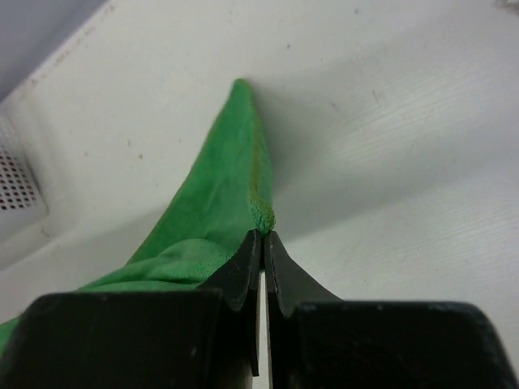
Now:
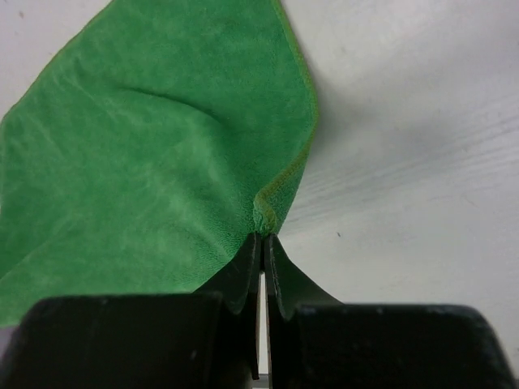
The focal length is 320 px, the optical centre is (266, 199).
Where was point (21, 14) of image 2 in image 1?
[138, 158]
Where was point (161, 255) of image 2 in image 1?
hidden
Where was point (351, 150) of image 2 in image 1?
[401, 282]
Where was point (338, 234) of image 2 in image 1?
hidden
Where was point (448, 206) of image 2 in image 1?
hidden
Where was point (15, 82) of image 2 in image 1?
[113, 201]
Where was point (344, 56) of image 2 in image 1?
[397, 220]
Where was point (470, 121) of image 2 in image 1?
[487, 271]
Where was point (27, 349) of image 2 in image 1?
on the gripper
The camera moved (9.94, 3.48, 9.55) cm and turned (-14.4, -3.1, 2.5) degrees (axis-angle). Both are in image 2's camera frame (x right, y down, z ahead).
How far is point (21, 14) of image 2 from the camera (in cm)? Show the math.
In image 1: (138, 158)
Lens distortion: small
Without the rotation = (138, 158) rotated by (14.4, 3.1, -2.5) degrees = (147, 79)
Shift in x = 147 - 21 = 126 px
Pixels from centre = 147 - 266 = -119 px
Depth = (focal length × move right - pixels from centre × move ahead) / shift = (320 × 9.94 - (-119) × 9.55) / 126 = (3180.8 - (-1136.45)) / 126 = 4317.25 / 126 = 34.3 cm
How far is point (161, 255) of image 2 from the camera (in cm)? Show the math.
In image 1: hidden, so can't triangulate
Estimated depth ≈ 31.3 cm
